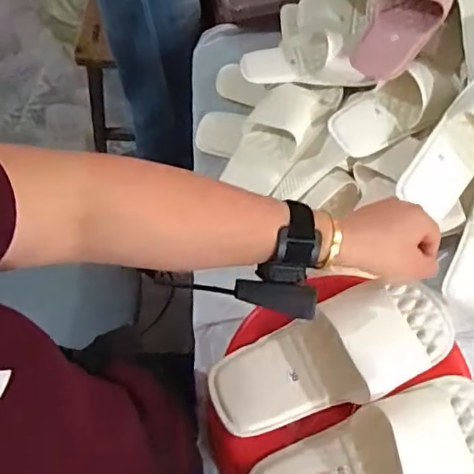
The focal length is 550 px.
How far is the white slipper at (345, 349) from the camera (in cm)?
51.3
